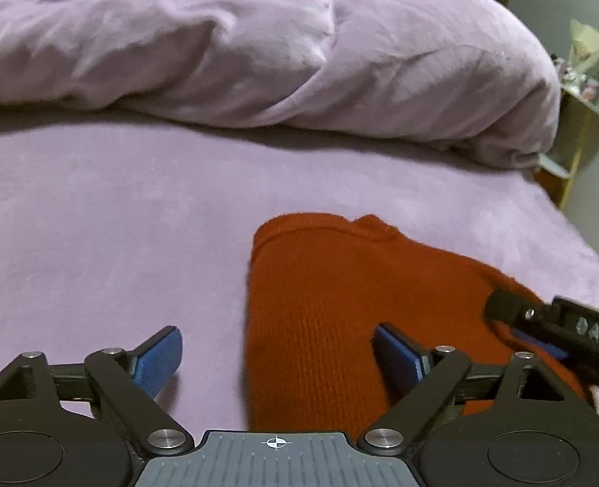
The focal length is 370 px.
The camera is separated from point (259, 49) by 318 mm.
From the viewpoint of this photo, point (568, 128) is 1640 mm away.
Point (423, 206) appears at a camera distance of 341 mm.
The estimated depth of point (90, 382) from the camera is 80 mm.
